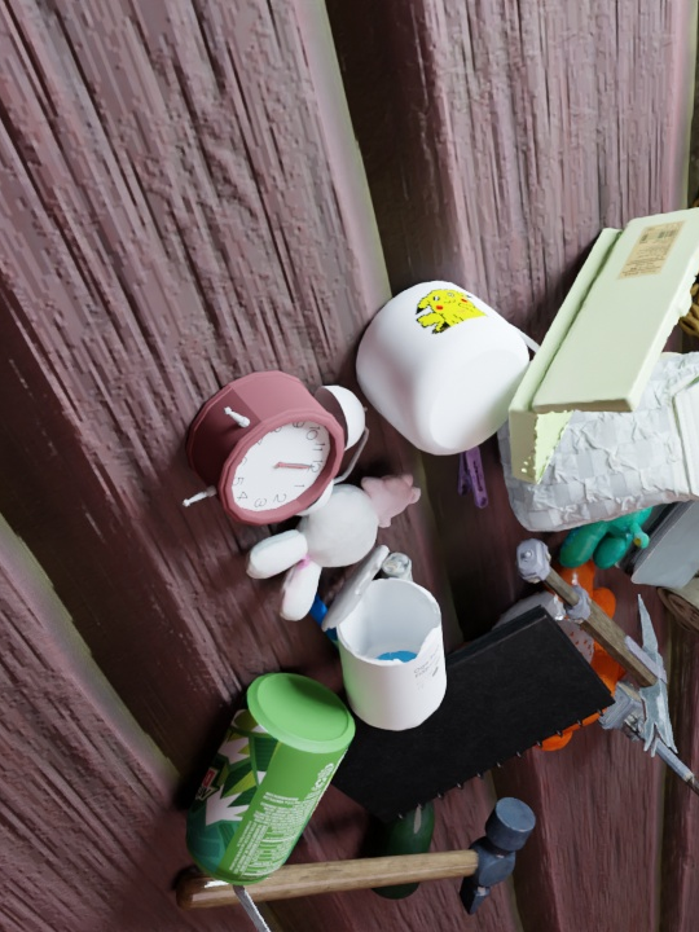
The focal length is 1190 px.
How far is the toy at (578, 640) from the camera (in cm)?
105.6
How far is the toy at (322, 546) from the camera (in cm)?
78.6
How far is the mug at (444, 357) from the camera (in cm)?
73.7
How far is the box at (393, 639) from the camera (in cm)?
84.8
